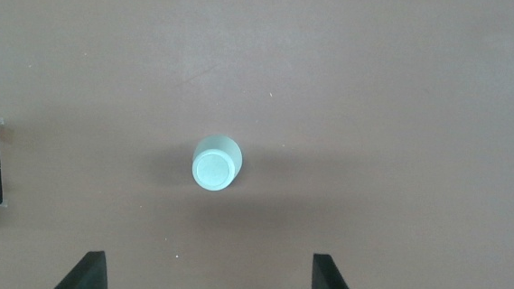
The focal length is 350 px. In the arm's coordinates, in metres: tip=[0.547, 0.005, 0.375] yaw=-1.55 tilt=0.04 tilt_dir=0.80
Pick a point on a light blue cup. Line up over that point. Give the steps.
Light blue cup: pixel (217, 165)
Where the gripper would land: (232, 160)
Gap right in the picture ≈ -0.019 m
Gap up in the picture ≈ -0.007 m
Picture right, in the arm's axes = (cos(yaw), sin(yaw)) = (cos(-1.55), sin(-1.55)) = (0.021, -1.000)
Picture up, in the arm's axes = (-sin(yaw), cos(yaw)) = (1.000, 0.021)
Move = gap right × picture right + gap up × picture up = -0.019 × (0.021, -1.000) + (-0.007) × (1.000, 0.021) = (-0.007, 0.019) m
Goal = tip + move = (0.547, 0.005) + (-0.007, 0.019) = (0.540, 0.024) m
Length of the move = √((-0.007)² + 0.019²) = 0.02025 m
Lined up before moving (within 0.02 m)? 0.02025 ≥ 0.02, so no
